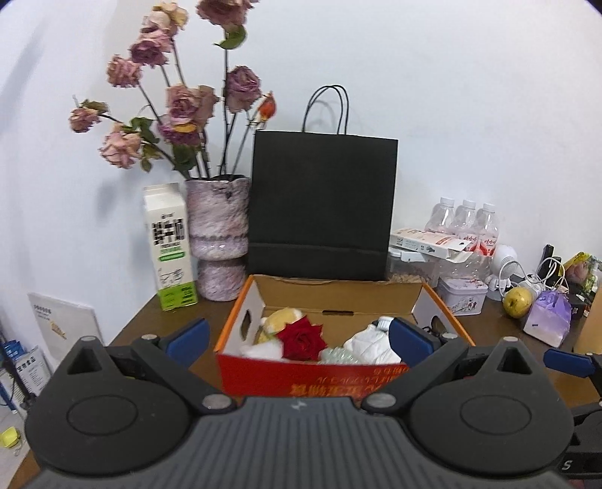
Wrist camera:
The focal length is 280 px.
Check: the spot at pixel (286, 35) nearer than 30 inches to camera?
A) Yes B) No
A
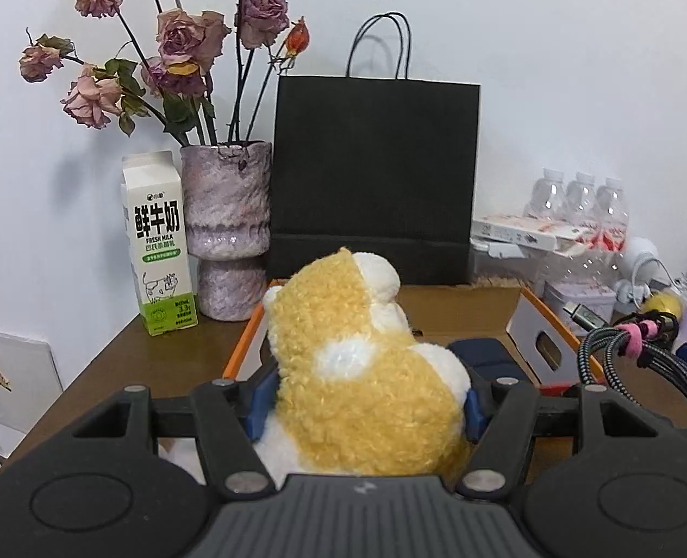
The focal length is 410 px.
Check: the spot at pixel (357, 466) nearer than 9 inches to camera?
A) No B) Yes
B
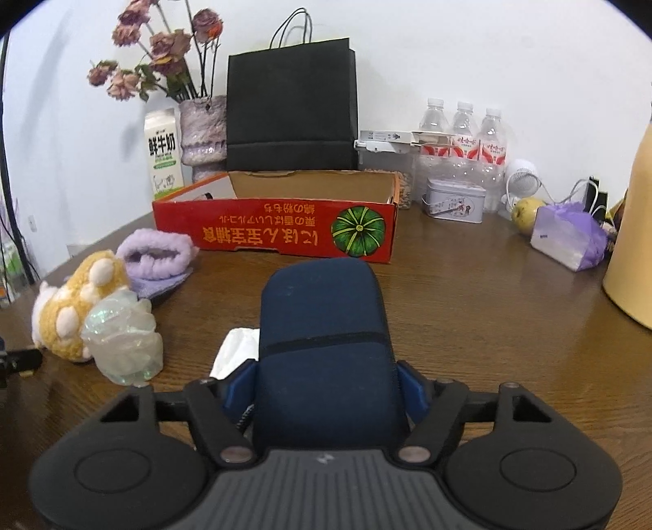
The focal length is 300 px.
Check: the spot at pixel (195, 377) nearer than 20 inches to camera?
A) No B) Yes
B
